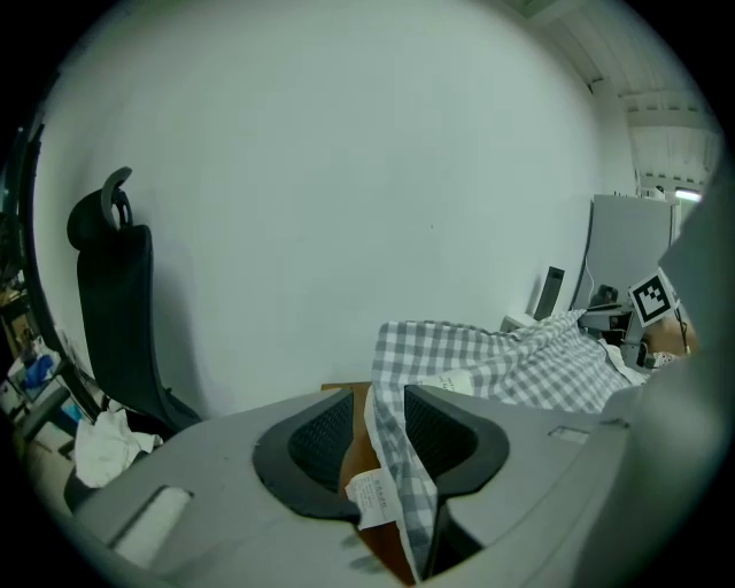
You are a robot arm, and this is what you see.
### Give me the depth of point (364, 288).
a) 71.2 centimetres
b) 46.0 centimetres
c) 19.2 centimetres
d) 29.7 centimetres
b

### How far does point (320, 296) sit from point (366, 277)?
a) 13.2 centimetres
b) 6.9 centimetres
a

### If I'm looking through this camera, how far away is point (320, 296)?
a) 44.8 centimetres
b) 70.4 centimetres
a

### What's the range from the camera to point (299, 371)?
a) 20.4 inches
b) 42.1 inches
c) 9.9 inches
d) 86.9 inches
a

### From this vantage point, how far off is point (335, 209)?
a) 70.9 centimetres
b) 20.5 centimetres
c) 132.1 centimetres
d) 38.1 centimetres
d

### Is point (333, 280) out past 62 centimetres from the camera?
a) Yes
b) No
b

